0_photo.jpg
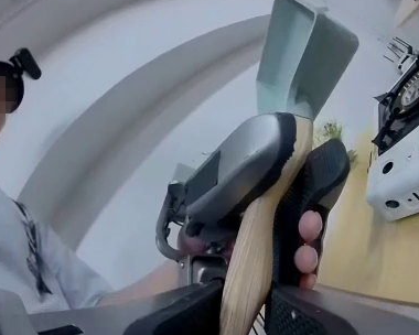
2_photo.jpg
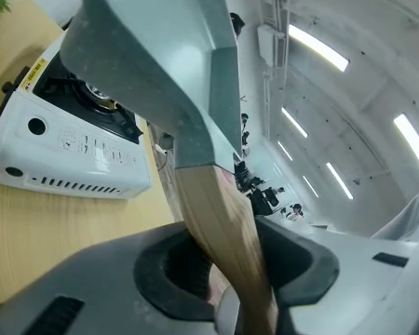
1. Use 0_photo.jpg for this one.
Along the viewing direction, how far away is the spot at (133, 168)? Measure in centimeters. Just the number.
51.0
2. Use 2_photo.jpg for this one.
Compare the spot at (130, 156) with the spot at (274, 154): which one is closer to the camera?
spot at (130, 156)
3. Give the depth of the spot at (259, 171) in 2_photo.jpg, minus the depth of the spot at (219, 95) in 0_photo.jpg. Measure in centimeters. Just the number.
539.6
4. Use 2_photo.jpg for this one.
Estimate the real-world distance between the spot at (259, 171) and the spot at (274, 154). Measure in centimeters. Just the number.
112.3
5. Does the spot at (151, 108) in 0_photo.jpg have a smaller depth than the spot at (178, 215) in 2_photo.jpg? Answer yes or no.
yes
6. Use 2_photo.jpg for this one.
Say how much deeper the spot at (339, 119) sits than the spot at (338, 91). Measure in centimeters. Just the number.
58.6
